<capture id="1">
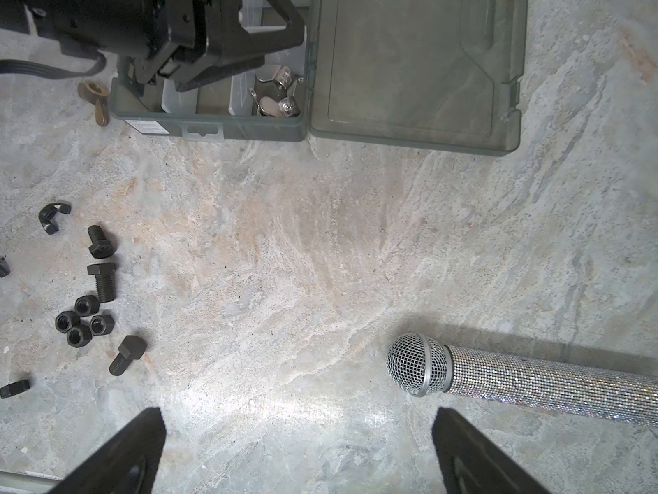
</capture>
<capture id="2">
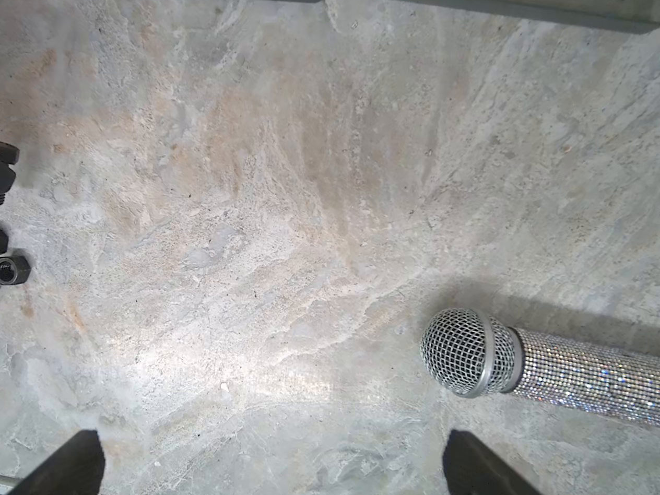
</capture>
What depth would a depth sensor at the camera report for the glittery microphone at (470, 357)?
Around 21.5 cm.
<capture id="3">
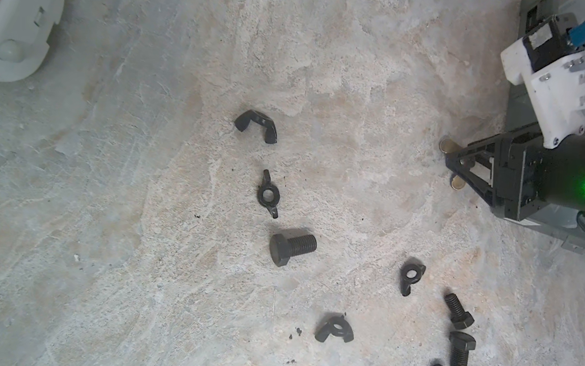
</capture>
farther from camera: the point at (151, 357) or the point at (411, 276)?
The point at (411, 276).
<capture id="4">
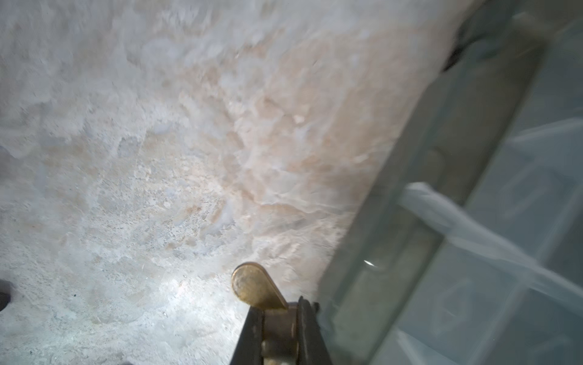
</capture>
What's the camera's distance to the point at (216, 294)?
Around 16.5 cm.
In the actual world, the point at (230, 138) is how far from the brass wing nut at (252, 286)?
Around 10.9 cm.
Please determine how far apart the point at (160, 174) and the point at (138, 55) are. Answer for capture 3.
Around 9.3 cm.
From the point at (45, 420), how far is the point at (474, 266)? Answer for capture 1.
Around 50.2 cm.
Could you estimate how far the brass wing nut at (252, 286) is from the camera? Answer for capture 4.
Around 8.8 cm.
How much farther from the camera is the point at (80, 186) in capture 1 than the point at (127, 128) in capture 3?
4.7 cm.
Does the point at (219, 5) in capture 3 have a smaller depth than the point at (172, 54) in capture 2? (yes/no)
No.
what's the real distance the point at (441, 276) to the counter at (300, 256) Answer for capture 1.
Around 14.4 cm.
